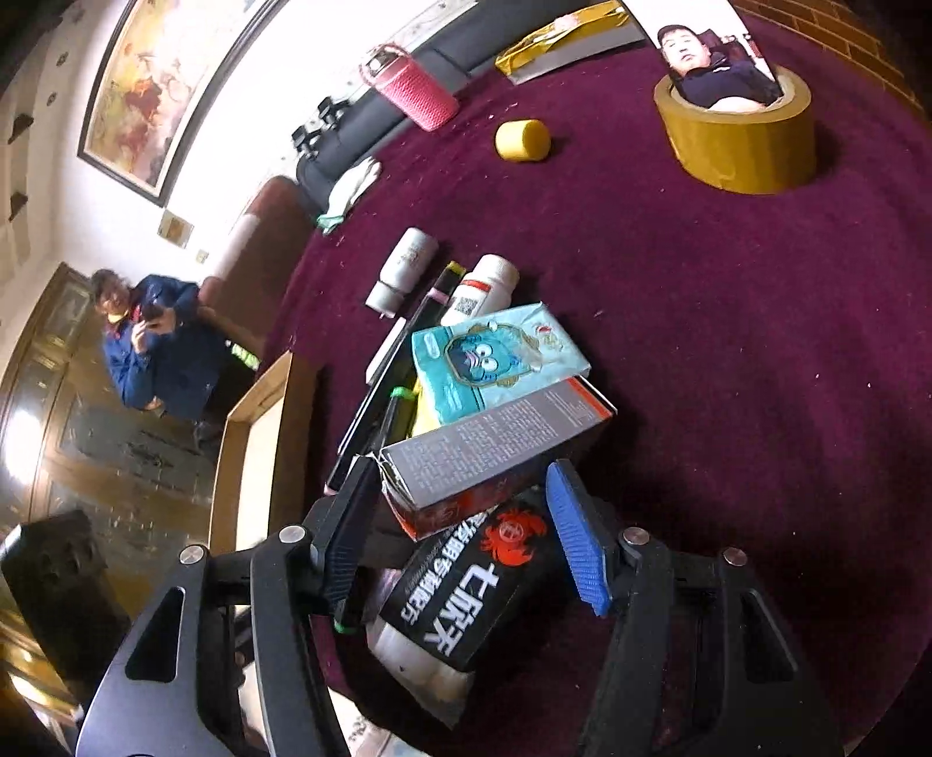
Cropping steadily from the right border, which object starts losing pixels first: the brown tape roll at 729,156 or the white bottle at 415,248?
The brown tape roll.
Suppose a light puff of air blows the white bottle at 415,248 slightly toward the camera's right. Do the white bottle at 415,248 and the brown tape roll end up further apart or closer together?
Closer together.
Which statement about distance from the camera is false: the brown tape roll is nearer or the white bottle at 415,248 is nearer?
The white bottle is nearer.
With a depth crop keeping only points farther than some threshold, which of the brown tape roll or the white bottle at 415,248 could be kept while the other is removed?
The white bottle.
